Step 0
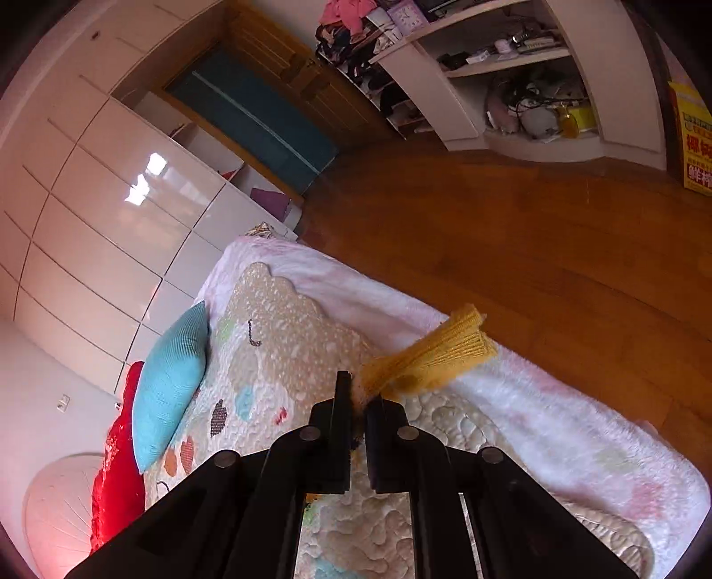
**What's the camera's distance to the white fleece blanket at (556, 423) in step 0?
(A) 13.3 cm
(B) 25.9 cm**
(A) 13.3 cm

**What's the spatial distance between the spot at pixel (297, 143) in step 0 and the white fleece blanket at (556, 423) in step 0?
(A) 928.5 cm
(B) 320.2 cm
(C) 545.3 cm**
(B) 320.2 cm

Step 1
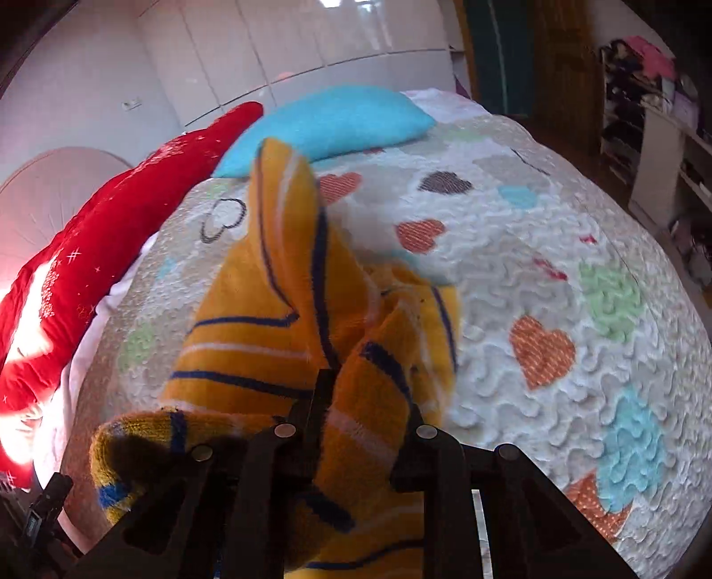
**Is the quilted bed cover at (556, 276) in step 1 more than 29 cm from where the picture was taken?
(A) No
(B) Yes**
(A) No

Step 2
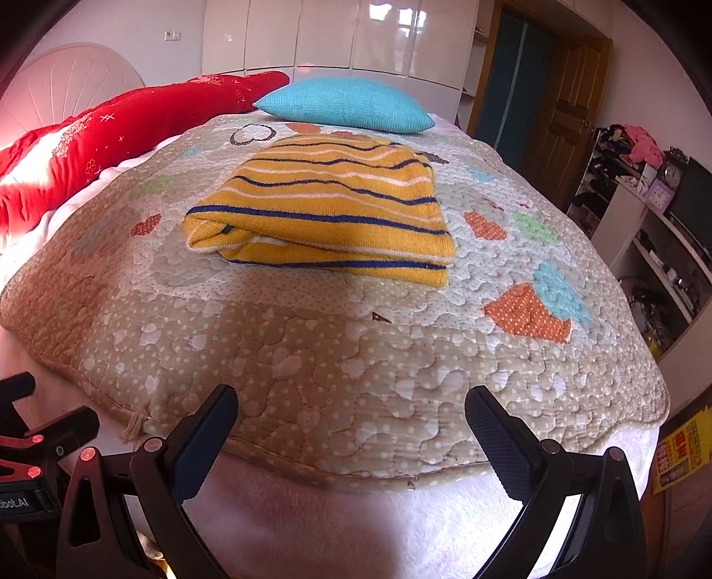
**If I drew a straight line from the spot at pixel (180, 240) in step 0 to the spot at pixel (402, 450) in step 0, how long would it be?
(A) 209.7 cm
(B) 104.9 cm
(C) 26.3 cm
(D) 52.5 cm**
(A) 209.7 cm

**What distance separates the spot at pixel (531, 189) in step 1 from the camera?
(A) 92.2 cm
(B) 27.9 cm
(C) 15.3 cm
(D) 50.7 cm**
(B) 27.9 cm

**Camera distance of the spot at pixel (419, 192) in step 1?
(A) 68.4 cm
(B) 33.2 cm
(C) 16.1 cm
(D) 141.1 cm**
(B) 33.2 cm

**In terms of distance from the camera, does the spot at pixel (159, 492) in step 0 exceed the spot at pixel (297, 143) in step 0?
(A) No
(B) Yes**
(A) No

